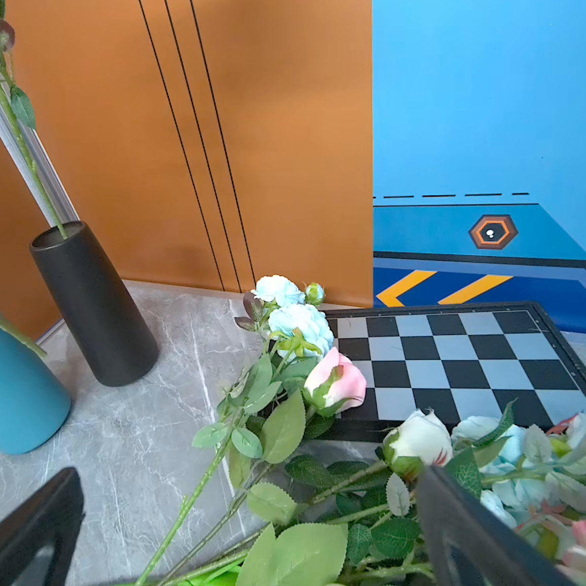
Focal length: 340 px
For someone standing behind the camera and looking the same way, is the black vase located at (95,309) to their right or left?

left

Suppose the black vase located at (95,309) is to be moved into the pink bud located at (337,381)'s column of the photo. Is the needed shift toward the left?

no

